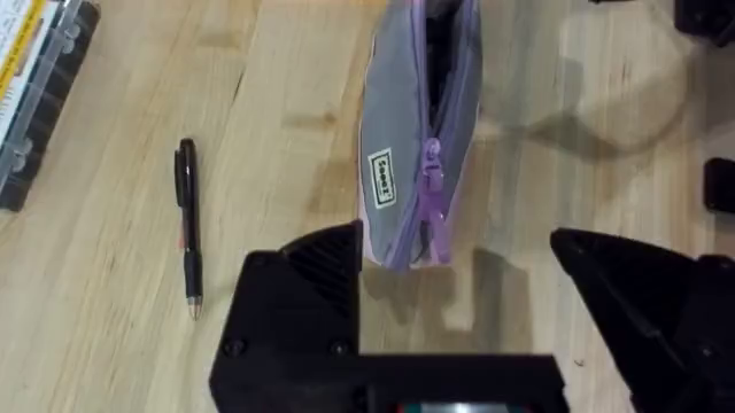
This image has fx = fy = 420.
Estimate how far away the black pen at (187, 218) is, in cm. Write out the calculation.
Actual size: about 14.3 cm
Edge pixels: (183, 139), (193, 318)
Size in the image = sqrt((193 - 183)^2 + (318 - 139)^2) = 179 px
Distance = focal length * actual size / size in the image = 420 * 14.3 / 179 = 33.6 cm
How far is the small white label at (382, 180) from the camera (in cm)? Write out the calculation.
Actual size: about 3.9 cm
Edge pixels: (379, 151), (386, 206)
Size in the image = sqrt((386 - 379)^2 + (206 - 151)^2) = 55 px
Distance = focal length * actual size / size in the image = 420 * 3.9 / 55 = 29.8 cm
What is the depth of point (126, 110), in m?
0.36
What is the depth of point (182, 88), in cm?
36.2
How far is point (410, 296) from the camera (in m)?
0.33
